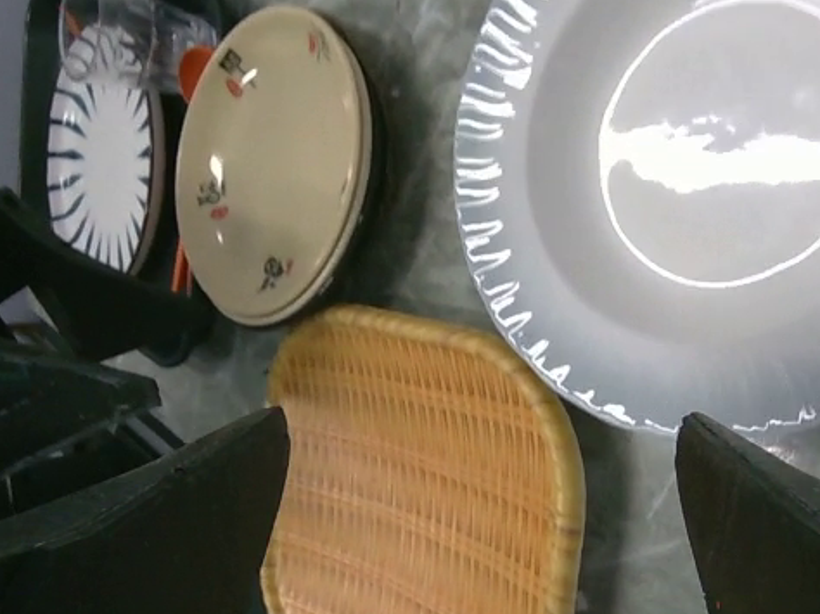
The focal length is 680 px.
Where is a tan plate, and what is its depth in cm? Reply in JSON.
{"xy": [270, 159], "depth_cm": 35.5}
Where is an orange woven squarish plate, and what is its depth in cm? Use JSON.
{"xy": [424, 557], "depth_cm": 31.4}
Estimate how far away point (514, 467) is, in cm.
26.8
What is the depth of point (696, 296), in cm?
21.8
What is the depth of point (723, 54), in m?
0.215
